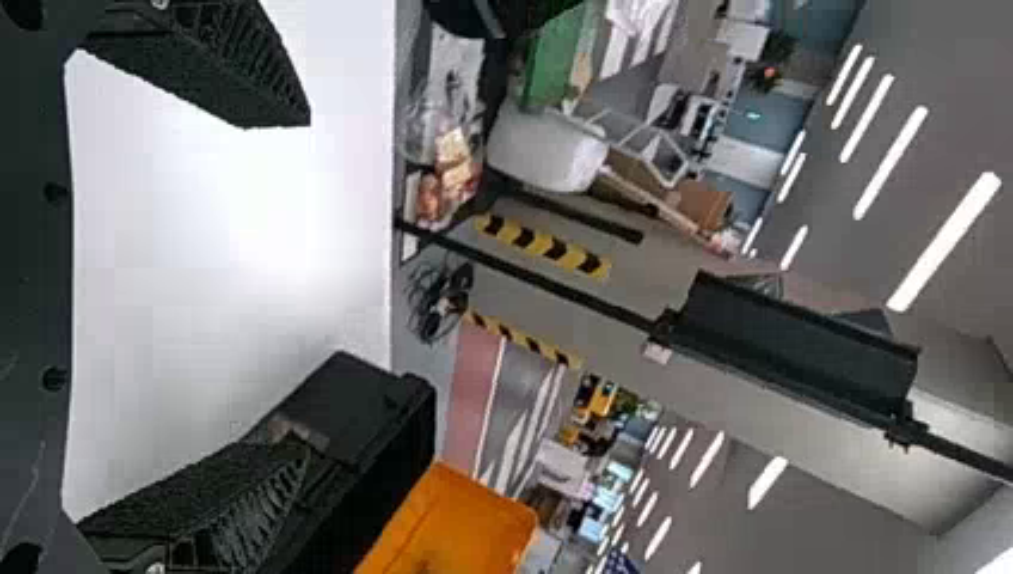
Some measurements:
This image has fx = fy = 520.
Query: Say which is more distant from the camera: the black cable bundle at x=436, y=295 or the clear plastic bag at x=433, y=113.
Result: the black cable bundle
